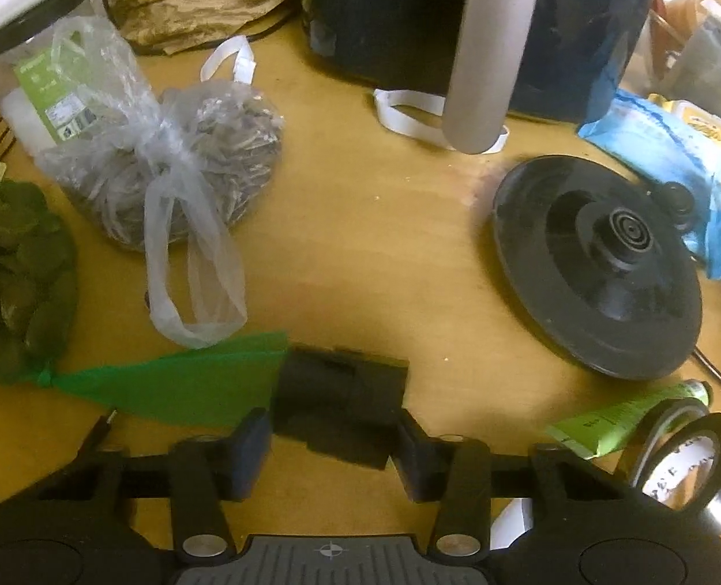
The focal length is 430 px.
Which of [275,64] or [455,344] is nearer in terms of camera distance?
[455,344]

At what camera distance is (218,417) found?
160 millimetres

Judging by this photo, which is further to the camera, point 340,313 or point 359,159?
point 359,159

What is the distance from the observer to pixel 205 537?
5.7 centimetres

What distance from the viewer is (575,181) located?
21.5 centimetres

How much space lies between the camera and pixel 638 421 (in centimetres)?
14.3

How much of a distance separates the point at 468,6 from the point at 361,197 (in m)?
0.112

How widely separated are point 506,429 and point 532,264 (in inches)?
3.01

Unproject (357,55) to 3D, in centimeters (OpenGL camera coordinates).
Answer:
(0.0, 15.2, -24.4)

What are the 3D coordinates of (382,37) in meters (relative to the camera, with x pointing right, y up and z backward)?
(0.015, 0.154, -0.225)

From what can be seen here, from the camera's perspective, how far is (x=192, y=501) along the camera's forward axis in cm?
6.7

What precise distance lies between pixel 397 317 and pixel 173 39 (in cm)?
30.1

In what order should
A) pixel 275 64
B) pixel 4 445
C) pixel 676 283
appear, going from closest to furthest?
1. pixel 4 445
2. pixel 676 283
3. pixel 275 64

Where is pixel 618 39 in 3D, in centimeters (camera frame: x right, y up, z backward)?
(15.8, 15.5, -19.0)

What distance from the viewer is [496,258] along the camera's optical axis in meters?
0.205

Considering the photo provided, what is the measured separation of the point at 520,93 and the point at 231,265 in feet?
0.658

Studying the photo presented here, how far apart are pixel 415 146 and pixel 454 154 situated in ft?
0.077

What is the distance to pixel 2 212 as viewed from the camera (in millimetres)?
157

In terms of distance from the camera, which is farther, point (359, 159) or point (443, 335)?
point (359, 159)

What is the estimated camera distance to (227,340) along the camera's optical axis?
0.174 metres

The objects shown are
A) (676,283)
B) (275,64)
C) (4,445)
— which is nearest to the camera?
(4,445)

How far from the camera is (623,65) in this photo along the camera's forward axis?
214 mm

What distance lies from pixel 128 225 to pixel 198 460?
0.496 ft
